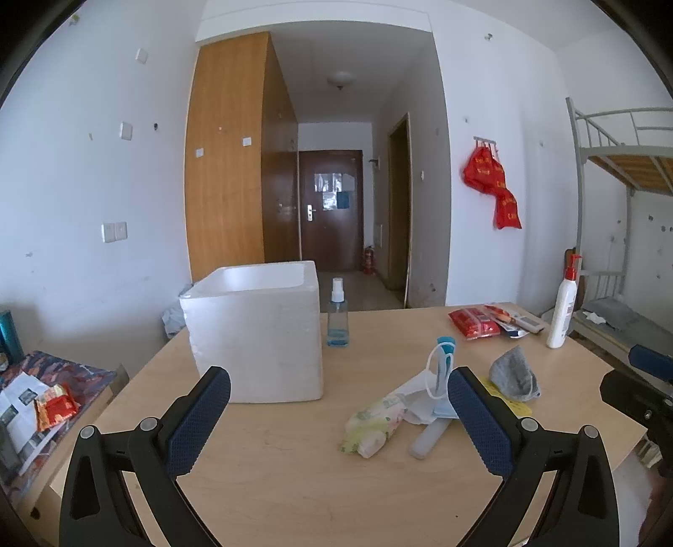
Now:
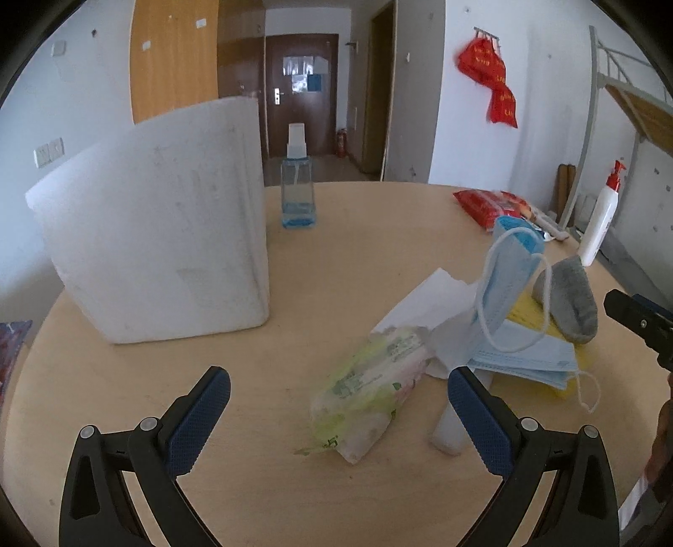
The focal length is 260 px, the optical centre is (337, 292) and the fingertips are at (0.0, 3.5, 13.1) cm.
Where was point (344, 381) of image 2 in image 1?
[362, 413]
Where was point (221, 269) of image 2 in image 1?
[303, 365]
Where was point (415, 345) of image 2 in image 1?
[397, 401]
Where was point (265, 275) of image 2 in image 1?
[322, 371]
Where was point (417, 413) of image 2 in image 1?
[401, 439]
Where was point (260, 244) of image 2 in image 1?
[321, 355]
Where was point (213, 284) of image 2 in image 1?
[297, 373]
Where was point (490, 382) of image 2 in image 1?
[447, 425]
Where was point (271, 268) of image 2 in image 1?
[322, 370]
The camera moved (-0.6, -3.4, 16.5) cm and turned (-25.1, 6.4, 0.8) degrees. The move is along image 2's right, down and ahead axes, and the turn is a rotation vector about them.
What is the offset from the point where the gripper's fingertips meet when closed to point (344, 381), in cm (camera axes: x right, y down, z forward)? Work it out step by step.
In image 1: (362, 413)
Lens distortion: too large to triangulate
Estimated depth ≈ 11.7 cm
Right of the camera = (x − centre x) × depth / focal length = (344 − 337) × 11.7 / 260 = 0.3 cm
Down from the camera = (y − centre y) × depth / focal length = (381 − 292) × 11.7 / 260 = 4.0 cm
Offset = (right, down, depth) − fingertips = (0.3, 4.0, 11.7) − (0.0, 3.5, 13.1) = (0.3, 0.5, -1.4) cm
Is that point where the fingertips would close? yes
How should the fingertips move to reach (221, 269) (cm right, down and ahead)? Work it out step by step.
In image 1: (303, 365)
Lens distortion: too large to triangulate
Estimated depth ≈ 14.7 cm
Right of the camera ≈ -7.1 cm
Down from the camera ≈ -1.5 cm
Offset = (right, down, depth) − fingertips = (-7.1, -1.5, 14.7) − (0.0, 3.5, 13.1) = (-7.1, -5.0, 1.6) cm
Is that point where the fingertips would close? no
